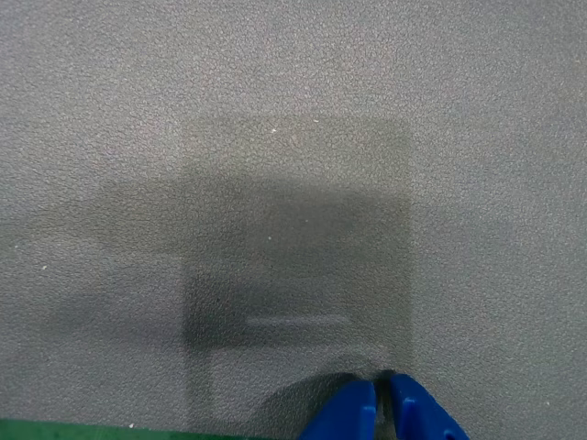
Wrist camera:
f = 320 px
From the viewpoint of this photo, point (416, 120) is 4 inches away.
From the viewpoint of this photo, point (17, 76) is 3 inches away.
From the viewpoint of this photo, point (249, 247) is 4 inches away.
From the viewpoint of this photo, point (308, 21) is 4 inches away.
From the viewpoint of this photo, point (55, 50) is 4 inches away.
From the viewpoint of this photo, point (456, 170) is 4 inches away.
